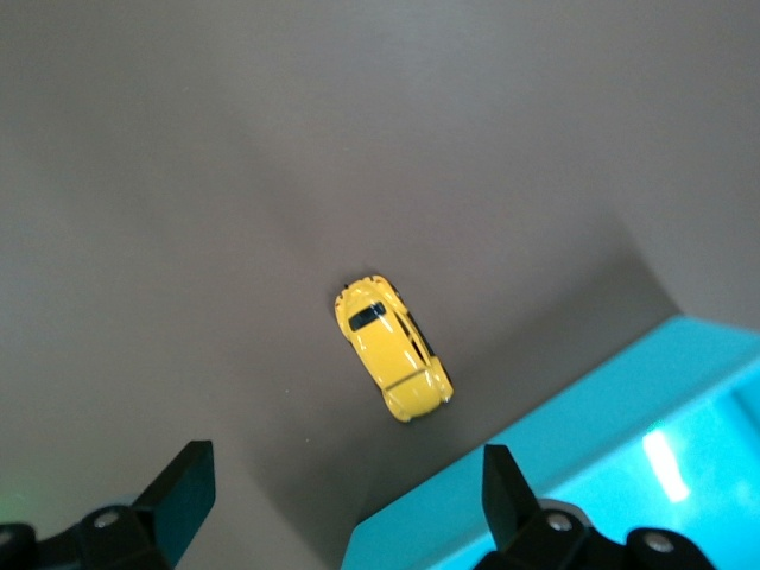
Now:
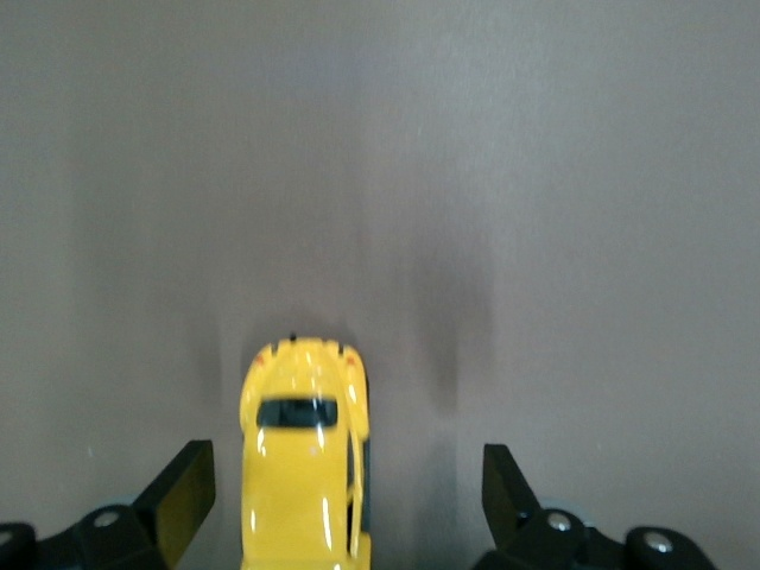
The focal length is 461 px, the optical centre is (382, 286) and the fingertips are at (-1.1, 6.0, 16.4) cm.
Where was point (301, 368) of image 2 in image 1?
[357, 297]
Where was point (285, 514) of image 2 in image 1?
[390, 364]
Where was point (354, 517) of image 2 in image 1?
[419, 347]
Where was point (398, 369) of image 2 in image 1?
[406, 274]
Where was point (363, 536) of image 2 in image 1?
[431, 356]
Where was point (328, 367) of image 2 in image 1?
[369, 289]
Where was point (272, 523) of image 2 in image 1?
[386, 371]
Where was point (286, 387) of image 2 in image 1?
[356, 308]
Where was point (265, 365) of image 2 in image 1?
[341, 305]
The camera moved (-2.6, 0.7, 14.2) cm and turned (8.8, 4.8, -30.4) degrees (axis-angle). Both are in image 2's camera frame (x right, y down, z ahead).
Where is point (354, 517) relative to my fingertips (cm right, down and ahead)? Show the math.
In image 1: (419, 347)
Lens distortion: small
With the camera's turn undone = (419, 347) rotated by (-8.8, -4.8, 30.4) degrees = (327, 418)
Shift in y = 418 - 517 = -99 px
Pixels from centre = 418 - 286 = 132 px
Depth = (focal length · move down - pixels from centre · move ahead) / shift = (461 · 0.7 - 132 · 14.2) / (-99) = (322.7 - 1874.4) / (-99) = -1551.7 / (-99) = 15.7 cm
Right of the camera = (x - centre x) · depth / focal length = (354 - 382) · 15.7 / 461 = -1.0 cm
Down from the camera = (y - centre y) · depth / focal length = (517 - 286) · 15.7 / 461 = 7.9 cm
Offset = (right, down, depth) - fingertips = (-1.0, 7.9, 15.7) - (-1.1, 6.0, 16.4) = (0.1, 1.9, -0.7) cm
Between the fingers? no
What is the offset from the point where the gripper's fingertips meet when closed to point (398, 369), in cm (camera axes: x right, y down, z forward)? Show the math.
In image 1: (406, 274)
Lens distortion: small
With the camera's turn undone = (406, 274) rotated by (-8.8, -4.8, 30.4) degrees = (353, 346)
Shift in x = 353 - 398 = -45 px
Pixels from centre = 353 - 382 = -29 px
Depth = (focal length · move right - pixels from centre · move ahead) / shift = (461 · (-2.6) - (-29) · 14.2) / (-45) = (-1198.6 - (-411.8)) / (-45) = -786.8 / (-45) = 17.5 cm
Right of the camera = (x - centre x) · depth / focal length = (398 - 382) · 17.5 / 461 = 0.6 cm
Down from the camera = (y - centre y) · depth / focal length = (369 - 286) · 17.5 / 461 = 3.2 cm
Offset = (right, down, depth) - fingertips = (0.6, 3.2, 17.5) - (-1.1, 6.0, 16.4) = (1.7, -2.8, 1.1) cm
Between the fingers? no
